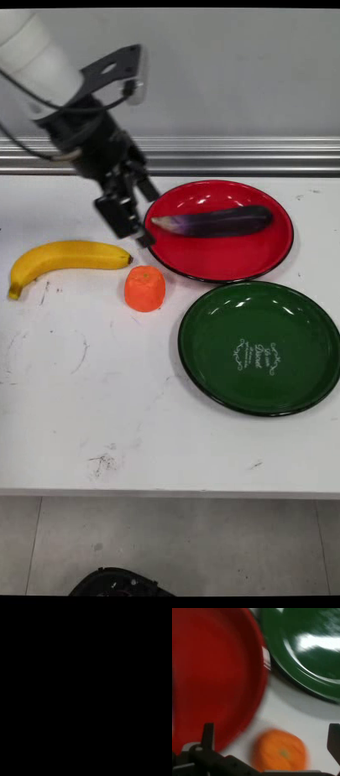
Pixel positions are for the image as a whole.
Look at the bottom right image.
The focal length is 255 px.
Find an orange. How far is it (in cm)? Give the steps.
Position in the image: (280, 750)
Opposite edges: (252, 750), (306, 748)
Size in pixels = √((306 - 252)² + (750 - 748)²) = 54 px
True size ≈ 6.4 cm
Depth = focal length · true size / size in pixels = 255 · 6.4 / 54 = 30.2 cm
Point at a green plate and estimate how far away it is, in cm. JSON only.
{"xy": [316, 638], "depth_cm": 35.2}
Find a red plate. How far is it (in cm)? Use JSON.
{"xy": [218, 667], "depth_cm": 34.1}
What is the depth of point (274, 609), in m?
0.353
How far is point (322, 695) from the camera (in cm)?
31.6
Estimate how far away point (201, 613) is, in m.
0.355
